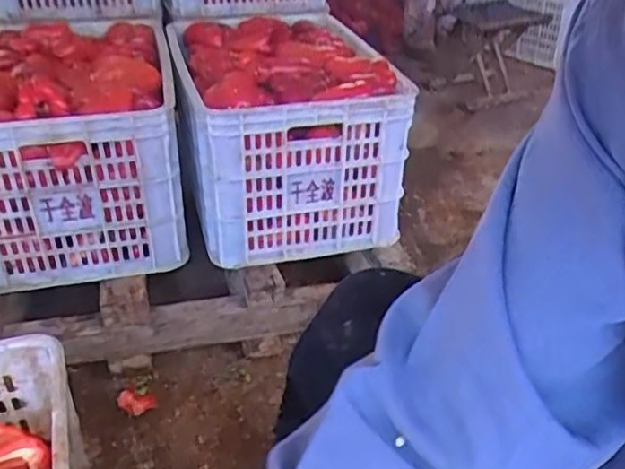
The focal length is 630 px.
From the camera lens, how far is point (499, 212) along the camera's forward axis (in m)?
0.310

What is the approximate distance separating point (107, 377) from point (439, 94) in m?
1.430

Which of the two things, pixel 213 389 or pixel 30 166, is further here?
pixel 213 389

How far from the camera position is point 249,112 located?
0.943 meters

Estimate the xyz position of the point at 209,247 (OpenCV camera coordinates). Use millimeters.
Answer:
(-186, 24, 1144)

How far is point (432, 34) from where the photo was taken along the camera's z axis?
2435 mm

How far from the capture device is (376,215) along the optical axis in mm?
1098

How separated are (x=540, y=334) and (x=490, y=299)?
0.027 meters

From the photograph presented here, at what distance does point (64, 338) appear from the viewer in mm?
1010

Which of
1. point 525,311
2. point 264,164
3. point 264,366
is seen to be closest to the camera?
point 525,311

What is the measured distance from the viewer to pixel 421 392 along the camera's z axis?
31.2cm

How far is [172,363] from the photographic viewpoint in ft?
3.614

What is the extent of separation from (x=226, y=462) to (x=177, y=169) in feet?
1.454

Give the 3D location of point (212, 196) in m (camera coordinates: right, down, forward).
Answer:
(-0.164, -0.061, 1.031)

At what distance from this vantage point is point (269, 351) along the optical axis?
1.099 meters

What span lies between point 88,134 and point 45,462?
1.519 ft

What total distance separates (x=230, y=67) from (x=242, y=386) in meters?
0.545

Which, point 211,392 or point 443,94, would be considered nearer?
point 211,392

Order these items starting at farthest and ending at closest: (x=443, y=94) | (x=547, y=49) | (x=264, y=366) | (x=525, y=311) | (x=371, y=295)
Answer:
(x=547, y=49), (x=443, y=94), (x=264, y=366), (x=371, y=295), (x=525, y=311)

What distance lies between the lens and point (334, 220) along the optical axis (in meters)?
1.078

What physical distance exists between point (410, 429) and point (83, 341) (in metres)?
0.819

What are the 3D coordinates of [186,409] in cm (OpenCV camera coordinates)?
(-20.2, 27.9, 101.3)

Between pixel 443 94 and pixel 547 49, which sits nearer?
pixel 443 94
